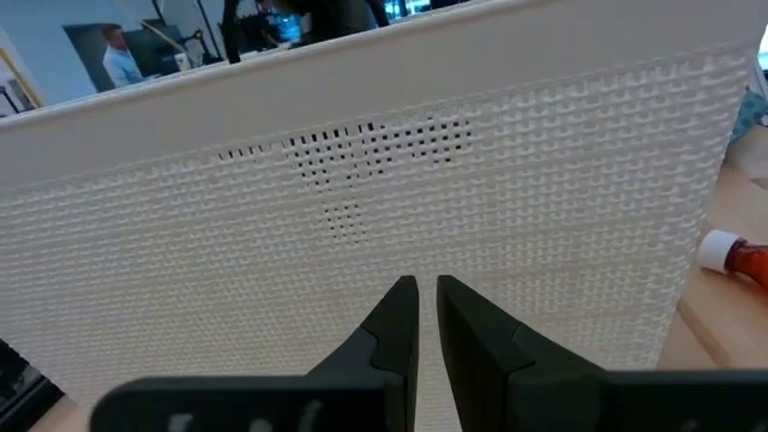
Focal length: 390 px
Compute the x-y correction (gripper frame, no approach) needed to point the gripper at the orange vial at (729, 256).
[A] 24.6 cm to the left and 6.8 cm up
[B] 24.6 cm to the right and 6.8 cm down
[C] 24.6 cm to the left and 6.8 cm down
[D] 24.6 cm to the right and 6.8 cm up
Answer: [B]
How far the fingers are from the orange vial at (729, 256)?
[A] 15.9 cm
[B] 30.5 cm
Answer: [B]
